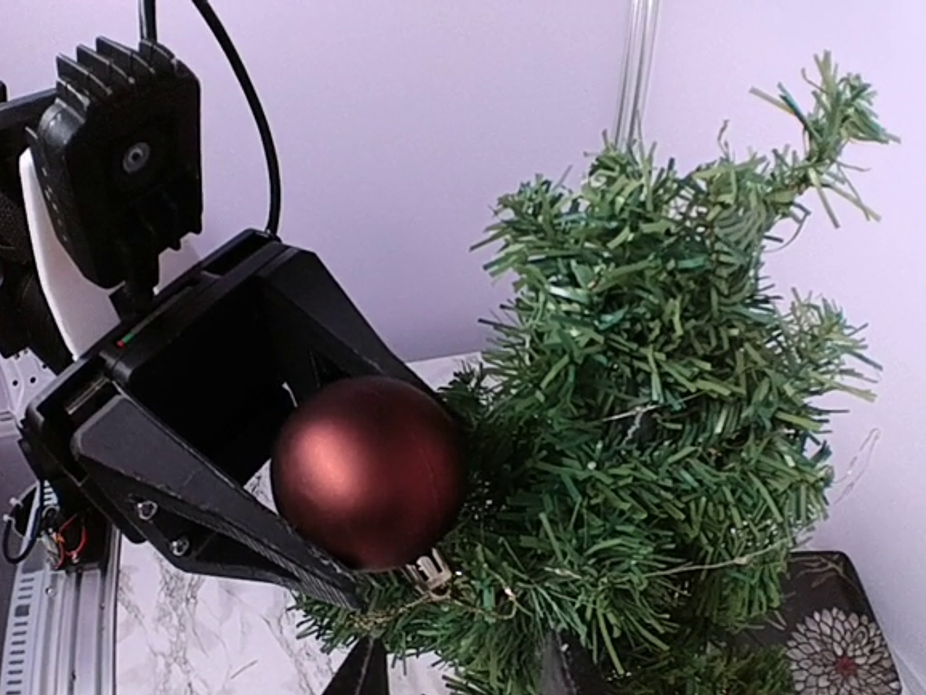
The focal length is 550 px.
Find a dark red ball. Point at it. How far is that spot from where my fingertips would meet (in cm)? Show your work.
Where the fingertips would meet: at (466, 659), depth ≈ 9.4 cm
Dark red ball: at (366, 473), depth ≈ 11.5 cm
Ahead = object depth - fingertip depth = 11.5 - 9.4 = 2.1 cm
Right of the fingertips ≈ -2.1 cm
Down from the fingertips ≈ -3.2 cm
Total distance = √(ahead² + right² + down²) = √(2.1² + (-2.1)² + (-3.2)²) = 4.4 cm
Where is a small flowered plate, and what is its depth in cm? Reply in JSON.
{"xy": [833, 655], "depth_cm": 40.9}
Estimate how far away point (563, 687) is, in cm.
7.8
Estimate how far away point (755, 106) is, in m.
0.534
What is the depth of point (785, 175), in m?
0.137
